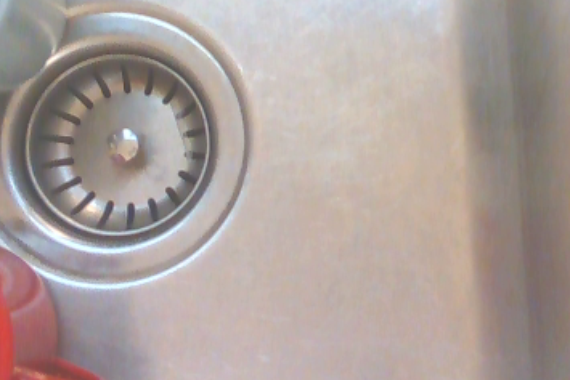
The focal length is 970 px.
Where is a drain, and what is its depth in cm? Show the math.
Location: (119, 129)
Edges: (26, 146), (209, 146)
Apparent span = 209 − 26 = 183 px
Real span ≈ 7.2 cm
Depth = focal length × real span ÷ apparent span = 970 × 7.2 ÷ 183 = 38.2 cm
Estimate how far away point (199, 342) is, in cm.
38.4
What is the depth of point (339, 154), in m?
0.391
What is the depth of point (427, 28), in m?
0.396
